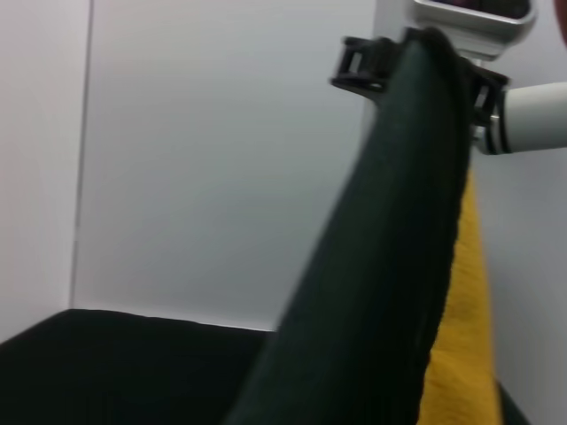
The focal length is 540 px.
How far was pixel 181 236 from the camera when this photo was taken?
0.78 meters

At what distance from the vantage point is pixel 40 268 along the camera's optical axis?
703mm

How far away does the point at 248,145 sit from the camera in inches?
29.86

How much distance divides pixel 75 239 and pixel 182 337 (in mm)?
213

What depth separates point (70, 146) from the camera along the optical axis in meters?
0.73

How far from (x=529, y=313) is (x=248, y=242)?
1.848 ft

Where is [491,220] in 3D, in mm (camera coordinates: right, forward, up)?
(384, 978, -11)

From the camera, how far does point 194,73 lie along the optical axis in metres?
0.75

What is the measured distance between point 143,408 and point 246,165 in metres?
0.36

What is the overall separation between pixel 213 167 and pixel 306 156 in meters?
0.13

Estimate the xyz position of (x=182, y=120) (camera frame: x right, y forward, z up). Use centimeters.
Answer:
(-13.2, 75.6, 13.2)

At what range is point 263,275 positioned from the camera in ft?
2.55

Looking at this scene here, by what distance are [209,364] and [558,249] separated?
2.239ft

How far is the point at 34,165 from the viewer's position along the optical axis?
2.166 ft

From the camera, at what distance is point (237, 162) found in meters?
0.76

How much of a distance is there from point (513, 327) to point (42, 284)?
2.617ft

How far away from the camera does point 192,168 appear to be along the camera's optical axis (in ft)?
2.50

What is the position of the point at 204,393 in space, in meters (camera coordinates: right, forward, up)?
(-0.078, 0.576, -0.190)
